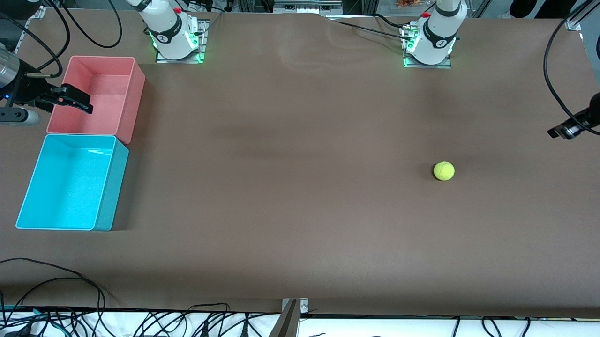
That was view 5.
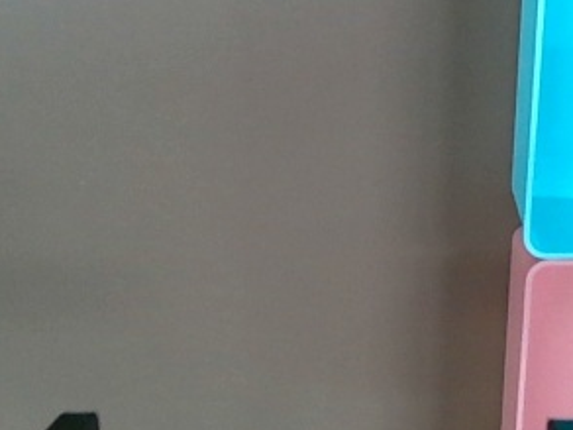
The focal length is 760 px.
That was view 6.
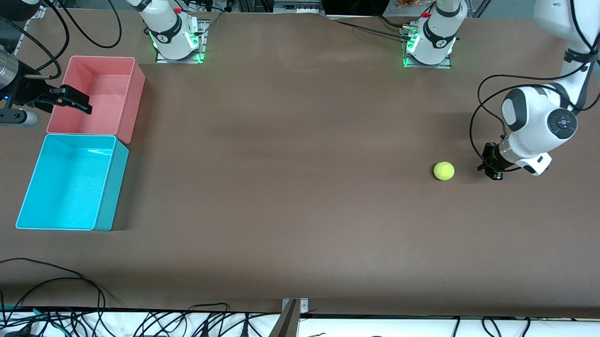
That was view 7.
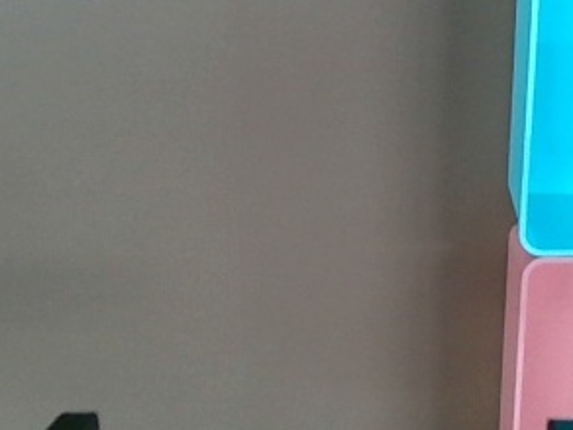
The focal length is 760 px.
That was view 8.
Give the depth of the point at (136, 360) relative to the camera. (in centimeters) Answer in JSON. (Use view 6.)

{"estimate_cm": 61.8}

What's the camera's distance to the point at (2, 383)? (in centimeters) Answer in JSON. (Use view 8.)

{"estimate_cm": 63.5}

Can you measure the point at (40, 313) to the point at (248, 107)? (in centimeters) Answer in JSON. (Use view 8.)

{"estimate_cm": 23.0}

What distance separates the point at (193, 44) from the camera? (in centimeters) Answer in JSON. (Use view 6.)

{"estimate_cm": 53.8}

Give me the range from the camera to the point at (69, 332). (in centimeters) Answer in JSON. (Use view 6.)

{"estimate_cm": 61.7}

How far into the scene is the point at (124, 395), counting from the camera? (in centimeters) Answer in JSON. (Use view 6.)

{"estimate_cm": 62.9}

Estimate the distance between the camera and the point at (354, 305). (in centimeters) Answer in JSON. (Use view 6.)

{"estimate_cm": 58.5}

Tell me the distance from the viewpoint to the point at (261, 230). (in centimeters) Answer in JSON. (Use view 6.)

{"estimate_cm": 57.5}

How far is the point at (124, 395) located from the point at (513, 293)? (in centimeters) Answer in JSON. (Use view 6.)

{"estimate_cm": 31.4}

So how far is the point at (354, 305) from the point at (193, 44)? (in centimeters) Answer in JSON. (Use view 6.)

{"estimate_cm": 22.7}

